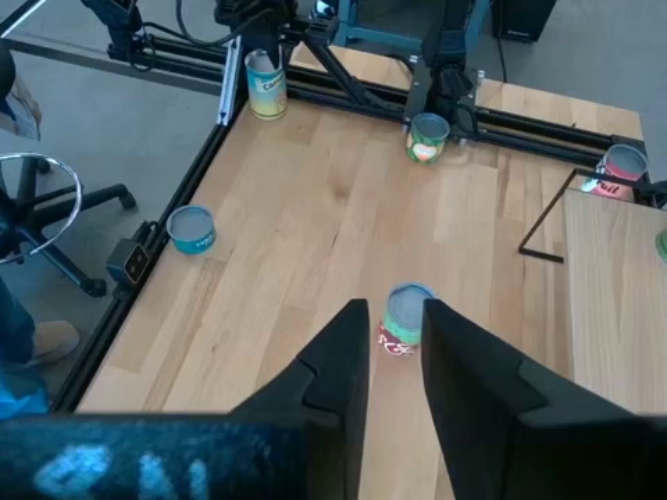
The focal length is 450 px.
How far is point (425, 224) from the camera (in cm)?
71.0
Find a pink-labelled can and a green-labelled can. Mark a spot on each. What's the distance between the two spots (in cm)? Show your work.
Pink-labelled can: pixel (624, 160), depth ≈ 72.7 cm
Green-labelled can: pixel (430, 127), depth ≈ 75.4 cm
Difference in the image plane ≈ 32.0 cm
Depth difference = 75.4 − 72.7 = 2.7 cm
Distance = √(difference in the image plane² + depth difference²) = √(32.0² + 2.7²) = 32.1 cm
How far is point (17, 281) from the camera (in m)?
1.478
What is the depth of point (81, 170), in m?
1.746
